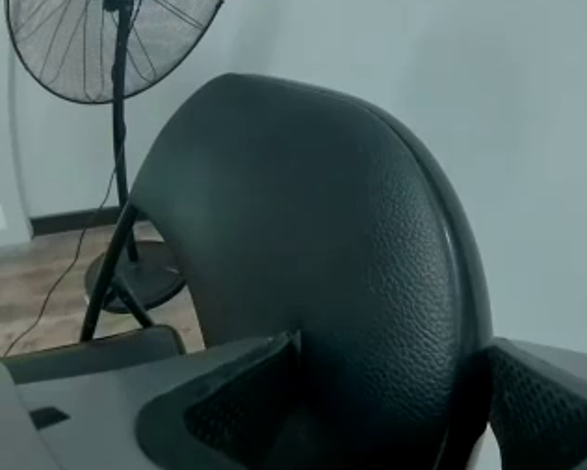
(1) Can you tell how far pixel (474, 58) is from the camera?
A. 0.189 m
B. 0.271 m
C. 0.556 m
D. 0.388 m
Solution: B.
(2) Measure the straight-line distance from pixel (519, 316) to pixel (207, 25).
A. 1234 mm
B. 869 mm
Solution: B.
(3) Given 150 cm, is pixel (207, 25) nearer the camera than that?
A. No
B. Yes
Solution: B.
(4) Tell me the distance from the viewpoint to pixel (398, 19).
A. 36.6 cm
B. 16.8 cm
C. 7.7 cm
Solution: A.
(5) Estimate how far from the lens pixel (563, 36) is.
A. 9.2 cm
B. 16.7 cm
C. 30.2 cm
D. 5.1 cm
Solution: B.
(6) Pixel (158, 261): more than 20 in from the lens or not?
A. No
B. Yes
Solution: B.
